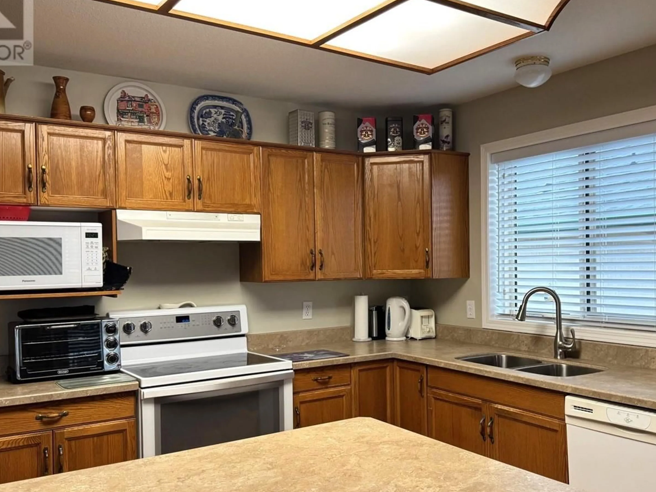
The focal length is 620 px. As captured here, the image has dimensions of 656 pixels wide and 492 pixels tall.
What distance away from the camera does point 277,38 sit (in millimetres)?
2407

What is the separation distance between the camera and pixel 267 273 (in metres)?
3.63

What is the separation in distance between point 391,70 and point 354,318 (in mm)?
1691

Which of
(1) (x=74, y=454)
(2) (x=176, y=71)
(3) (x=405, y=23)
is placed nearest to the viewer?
(3) (x=405, y=23)

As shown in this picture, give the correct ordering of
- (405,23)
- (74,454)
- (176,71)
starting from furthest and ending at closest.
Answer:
(176,71) → (74,454) → (405,23)

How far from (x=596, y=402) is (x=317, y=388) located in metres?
1.52

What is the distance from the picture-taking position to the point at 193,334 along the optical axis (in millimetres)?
3518

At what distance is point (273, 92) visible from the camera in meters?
3.79

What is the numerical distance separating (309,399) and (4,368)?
4.99ft

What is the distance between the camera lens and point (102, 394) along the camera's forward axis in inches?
111

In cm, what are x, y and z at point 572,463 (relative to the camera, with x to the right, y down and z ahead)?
(104, 92, 254)

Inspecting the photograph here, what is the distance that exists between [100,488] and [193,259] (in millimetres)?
2297

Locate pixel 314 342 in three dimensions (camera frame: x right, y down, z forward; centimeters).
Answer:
(-8, 64, 408)

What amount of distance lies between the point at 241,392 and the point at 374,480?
70.8 inches

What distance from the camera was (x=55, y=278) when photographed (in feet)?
9.72

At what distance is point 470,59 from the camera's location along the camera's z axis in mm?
2689

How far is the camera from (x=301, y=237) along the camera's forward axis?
12.3 ft

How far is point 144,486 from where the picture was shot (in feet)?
4.86

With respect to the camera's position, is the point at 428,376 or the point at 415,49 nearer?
the point at 415,49

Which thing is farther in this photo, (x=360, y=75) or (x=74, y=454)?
(x=360, y=75)

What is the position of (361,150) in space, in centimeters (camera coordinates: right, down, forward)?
(22, -61, 403)

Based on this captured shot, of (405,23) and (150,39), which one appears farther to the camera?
(150,39)

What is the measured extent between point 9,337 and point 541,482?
2551 millimetres
